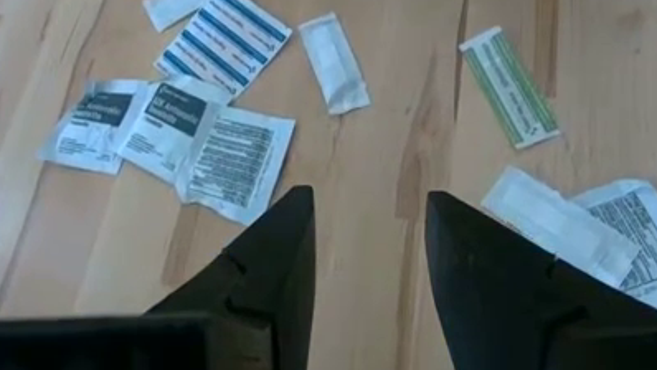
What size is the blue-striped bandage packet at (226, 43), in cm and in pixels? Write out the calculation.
True size ≈ 5.3 cm
Opposite edges: (197, 78), (258, 7)
Size in the image = √((258 - 197)² + (78 - 7)²) = 94 px
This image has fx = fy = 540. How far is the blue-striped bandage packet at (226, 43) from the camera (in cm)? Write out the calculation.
Distance from the camera = focal length × true size / size in the image = 540 × 5.3 / 94 = 30.4 cm
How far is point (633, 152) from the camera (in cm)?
22.5
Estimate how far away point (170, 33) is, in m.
0.317
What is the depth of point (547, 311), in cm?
6.1
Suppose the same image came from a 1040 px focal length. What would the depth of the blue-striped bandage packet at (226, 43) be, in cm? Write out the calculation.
Distance from the camera = focal length × true size / size in the image = 1040 × 5.3 / 94 = 58.6 cm
